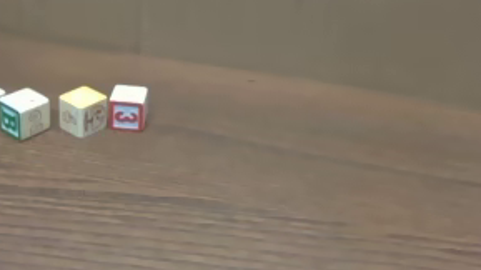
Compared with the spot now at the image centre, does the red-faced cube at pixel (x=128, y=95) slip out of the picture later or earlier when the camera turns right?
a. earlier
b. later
a.
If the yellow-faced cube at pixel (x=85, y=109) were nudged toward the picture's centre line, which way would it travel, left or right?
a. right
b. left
a.
